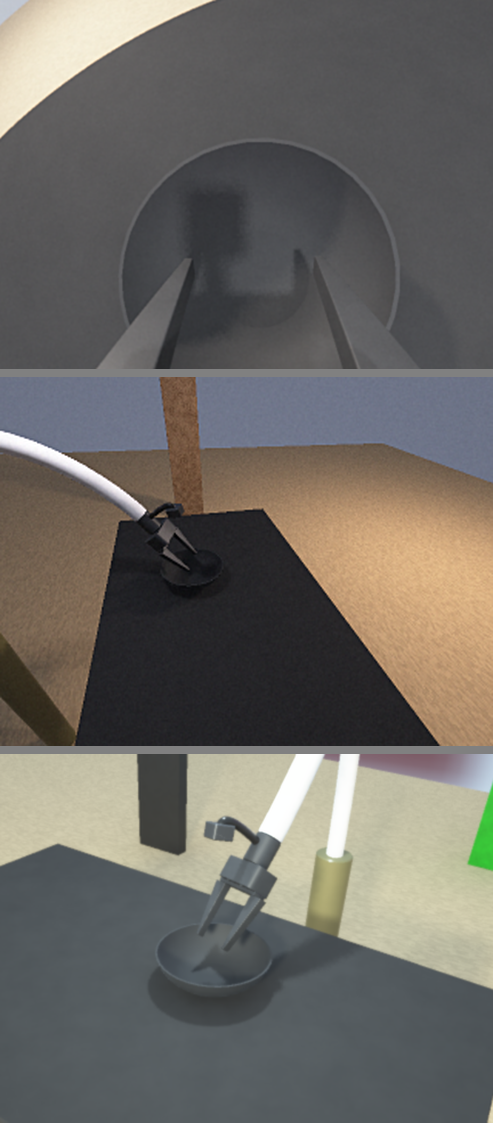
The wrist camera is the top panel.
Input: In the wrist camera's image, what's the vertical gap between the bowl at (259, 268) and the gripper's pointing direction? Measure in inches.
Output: 1.4 down
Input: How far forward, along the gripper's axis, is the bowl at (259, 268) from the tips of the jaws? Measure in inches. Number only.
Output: 2.1
